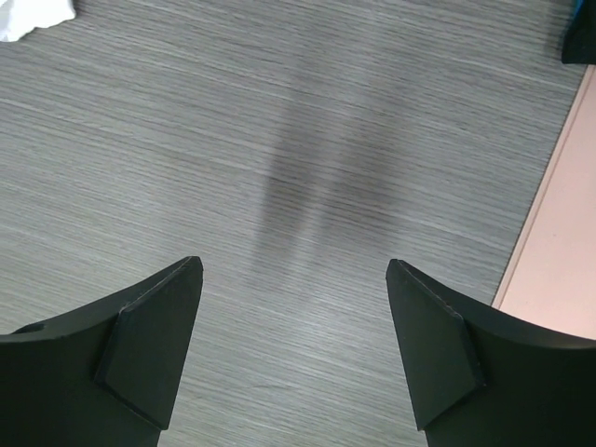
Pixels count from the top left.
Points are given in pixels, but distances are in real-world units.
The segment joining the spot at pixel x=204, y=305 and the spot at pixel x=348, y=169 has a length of 0.13 m.
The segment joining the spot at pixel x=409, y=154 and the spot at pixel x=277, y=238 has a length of 0.09 m.
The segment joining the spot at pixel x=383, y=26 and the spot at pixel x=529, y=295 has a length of 0.17 m.
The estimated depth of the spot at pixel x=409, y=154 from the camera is 0.21 m.
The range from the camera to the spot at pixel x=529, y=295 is 0.21 m.
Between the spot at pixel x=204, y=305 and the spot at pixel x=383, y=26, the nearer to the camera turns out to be the spot at pixel x=383, y=26.
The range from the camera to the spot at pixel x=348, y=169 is 0.21 m.
